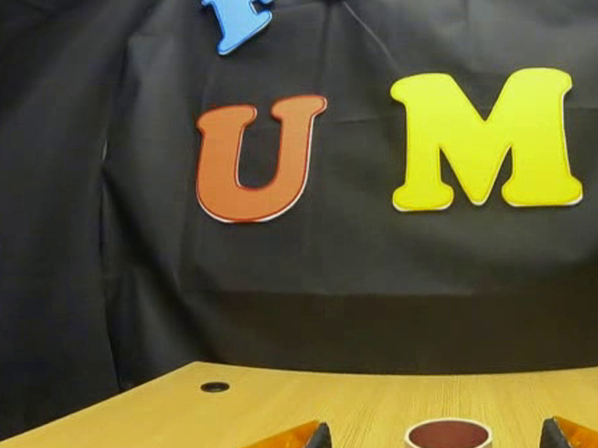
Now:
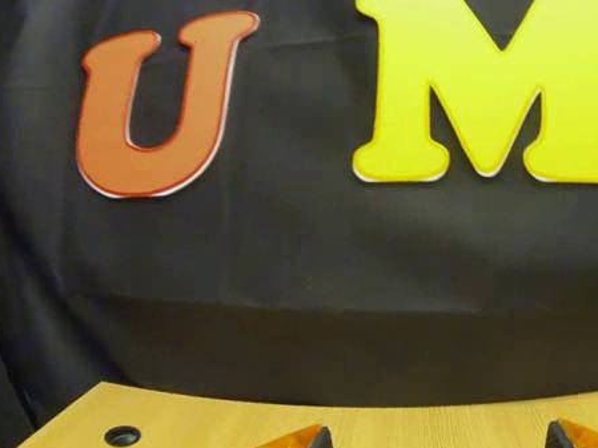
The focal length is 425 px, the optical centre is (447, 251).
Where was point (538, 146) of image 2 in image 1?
[511, 183]
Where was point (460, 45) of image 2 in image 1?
[457, 119]
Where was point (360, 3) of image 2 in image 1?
[393, 92]
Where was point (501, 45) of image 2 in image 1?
[484, 117]
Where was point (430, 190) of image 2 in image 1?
[442, 215]
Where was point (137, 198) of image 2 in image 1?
[245, 222]
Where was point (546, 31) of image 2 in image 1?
[514, 104]
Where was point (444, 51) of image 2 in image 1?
[447, 124]
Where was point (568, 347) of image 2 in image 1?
[545, 324]
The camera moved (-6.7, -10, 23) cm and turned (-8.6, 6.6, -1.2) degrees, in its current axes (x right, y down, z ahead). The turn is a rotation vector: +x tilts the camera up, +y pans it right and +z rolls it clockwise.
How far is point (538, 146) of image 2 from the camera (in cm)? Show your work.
Match in image 1: (511, 183)
Lens distortion: too large to triangulate
Depth by eye ≈ 43.5 cm
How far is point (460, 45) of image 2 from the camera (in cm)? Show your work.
Match in image 1: (457, 119)
Lens distortion: too large to triangulate
Depth by eye ≈ 41.0 cm
